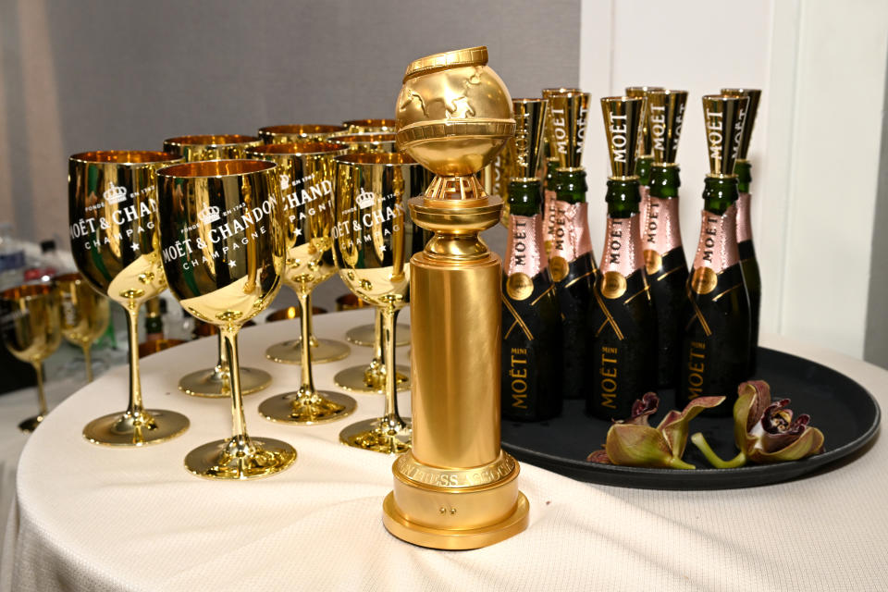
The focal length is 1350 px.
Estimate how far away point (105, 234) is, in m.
0.992
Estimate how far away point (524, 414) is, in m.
1.015
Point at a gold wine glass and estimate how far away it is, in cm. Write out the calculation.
Position in the image: (224, 282)
Edges: (215, 160), (240, 479)
Size in pixels = √((240 − 215)² + (479 − 160)²) = 320 px
Real size ≈ 21.3 cm
Distance = focal length × real size ÷ size in pixels = 1350 × 21.3 ÷ 320 = 89.9 cm
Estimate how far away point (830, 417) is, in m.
1.032
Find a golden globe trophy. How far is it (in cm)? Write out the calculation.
Position in the image: (453, 314)
Edges: (453, 51), (457, 547)
Size in pixels = √((457 − 453)² + (547 − 51)²) = 496 px
Real size ≈ 30.2 cm
Distance = focal length × real size ÷ size in pixels = 1350 × 30.2 ÷ 496 = 82.2 cm
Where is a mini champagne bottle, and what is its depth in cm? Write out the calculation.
Position in the image: (622, 280)
Edges: (619, 416), (624, 97)
Size in pixels = √((624 − 619)² + (416 − 97)²) = 319 px
Real size ≈ 23.9 cm
Distance = focal length × real size ÷ size in pixels = 1350 × 23.9 ÷ 319 = 101.1 cm
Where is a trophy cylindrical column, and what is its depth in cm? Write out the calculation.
Position in the image: (449, 349)
Edges: (452, 264), (456, 465)
Size in pixels = √((456 − 452)² + (465 − 264)²) = 201 px
Real size ≈ 12.3 cm
Distance = focal length × real size ÷ size in pixels = 1350 × 12.3 ÷ 201 = 82.6 cm
